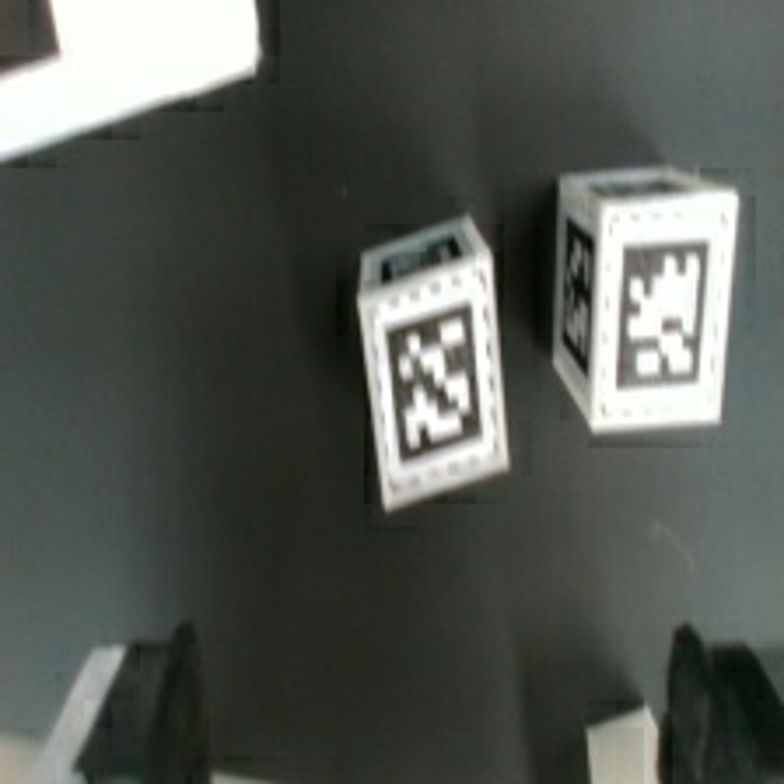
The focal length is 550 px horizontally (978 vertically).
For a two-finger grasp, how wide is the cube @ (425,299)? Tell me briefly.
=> 3.0cm or so.
